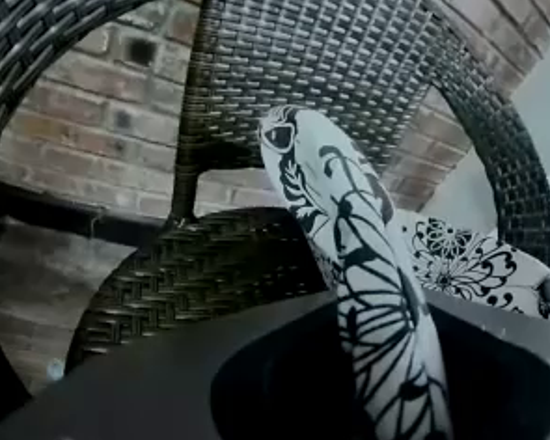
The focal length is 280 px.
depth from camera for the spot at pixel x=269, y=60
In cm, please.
24.0 centimeters.
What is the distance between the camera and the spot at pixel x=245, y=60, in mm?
Close to 231 millimeters.
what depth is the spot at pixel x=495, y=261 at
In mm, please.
Estimated at 236 millimeters.
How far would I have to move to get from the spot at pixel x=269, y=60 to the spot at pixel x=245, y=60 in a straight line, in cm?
About 2.4 centimeters.
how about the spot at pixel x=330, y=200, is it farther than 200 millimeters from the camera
nope
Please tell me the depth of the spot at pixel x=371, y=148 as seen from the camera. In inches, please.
I'd say 13.2 inches.
